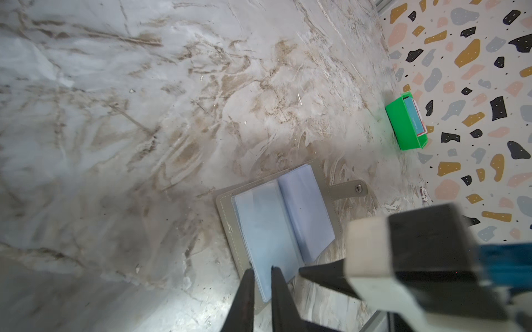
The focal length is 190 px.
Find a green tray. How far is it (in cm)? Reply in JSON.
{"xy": [409, 141], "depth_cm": 44.7}
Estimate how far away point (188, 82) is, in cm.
17.8
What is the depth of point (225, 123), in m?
0.192
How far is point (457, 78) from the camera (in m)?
0.531
